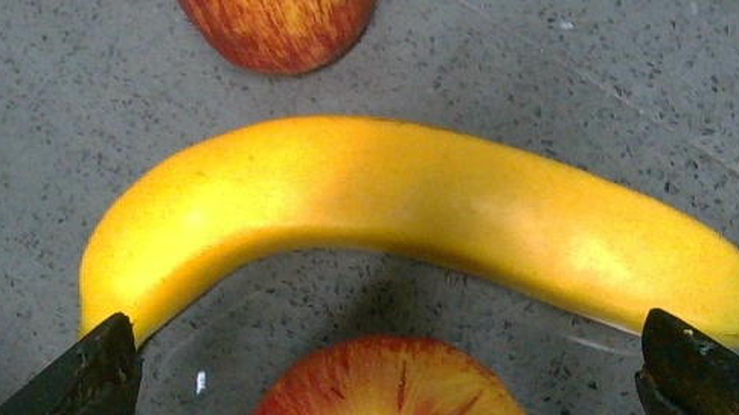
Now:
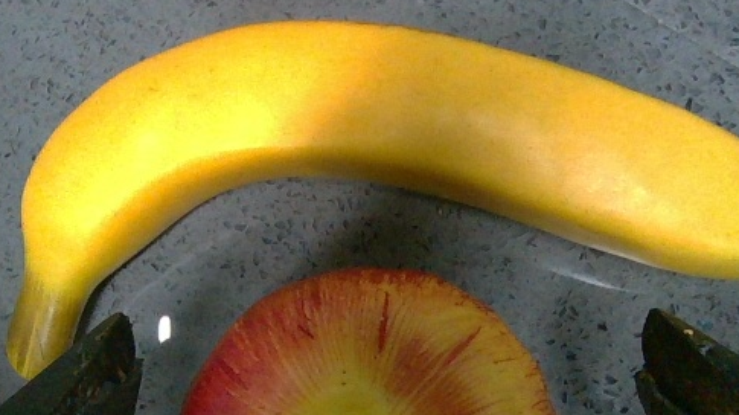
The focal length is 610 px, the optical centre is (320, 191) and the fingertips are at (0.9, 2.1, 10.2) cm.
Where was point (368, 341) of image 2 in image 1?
[389, 402]
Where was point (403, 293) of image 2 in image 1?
[417, 361]
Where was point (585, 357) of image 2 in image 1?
[578, 414]
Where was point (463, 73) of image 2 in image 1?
[468, 167]
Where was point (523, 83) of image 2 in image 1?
[519, 176]
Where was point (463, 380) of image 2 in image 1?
out of view
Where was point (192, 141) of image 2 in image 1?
[234, 219]
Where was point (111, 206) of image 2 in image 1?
[160, 274]
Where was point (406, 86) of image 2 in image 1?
[418, 176]
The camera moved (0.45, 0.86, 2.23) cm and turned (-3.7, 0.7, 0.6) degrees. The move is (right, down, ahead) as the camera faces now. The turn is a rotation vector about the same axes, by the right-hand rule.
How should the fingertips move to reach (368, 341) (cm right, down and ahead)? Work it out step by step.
Match in image 1: (389, 402)
Lens distortion: small
Corrected for the turn = (389, 402) rotated by (3.7, -0.7, -0.6) degrees = (382, 358)
Parallax in y = 358 - 341 = 17 px
Pixels from centre = 358 - 191 = 167 px
Depth = (focal length * move down - pixels from centre * move ahead) / parallax = (610 * 0.86 - 167 * 2.23) / 17 = (524.6 - 372.41) / 17 = 152.19 / 17 = 9.0 cm
Right of the camera = (x - centre x) * depth / focal length = (368 - 320) * 9.0 / 610 = 0.7 cm
Down from the camera = (y - centre y) * depth / focal length = (341 - 191) * 9.0 / 610 = 2.2 cm
From the fingertips = (right, down, depth) - fingertips = (0.7, 2.2, 9.0) - (0.9, 2.1, 10.2) = (-0.2, 0.1, -1.2) cm
Between the fingers? yes
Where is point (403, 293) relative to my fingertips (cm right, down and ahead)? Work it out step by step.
Match in image 1: (417, 361)
Lens distortion: small
Corrected for the turn = (417, 361) rotated by (3.7, -0.7, -0.6) degrees = (409, 318)
Parallax in y = 318 - 293 = 25 px
Pixels from centre = 318 - 191 = 127 px
Depth = (focal length * move down - pixels from centre * move ahead) / parallax = (610 * 0.86 - 127 * 2.23) / 25 = (524.6 - 283.21) / 25 = 241.39 / 25 = 9.7 cm
Right of the camera = (x - centre x) * depth / focal length = (403 - 320) * 9.7 / 610 = 1.3 cm
Down from the camera = (y - centre y) * depth / focal length = (293 - 191) * 9.7 / 610 = 1.6 cm
From the fingertips = (right, down, depth) - fingertips = (1.3, 1.6, 9.7) - (0.9, 2.1, 10.2) = (0.4, -0.5, -0.5) cm
Between the fingers? yes
